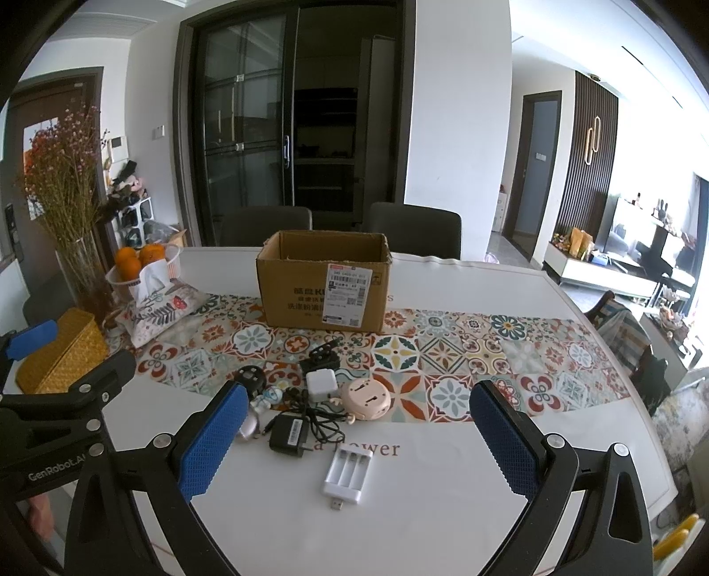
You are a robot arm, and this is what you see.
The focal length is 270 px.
**Question:** Now determine: the table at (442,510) or the open cardboard box, which is farther from the camera? Use a full sentence.
**Answer:** Seen from the camera, of the table and the open cardboard box the further one is the open cardboard box.

**Question:** Before I do anything, I need to know how wide the open cardboard box is. Use a full sentence.
**Answer:** In reality, the open cardboard box is 23.5 cm wide.

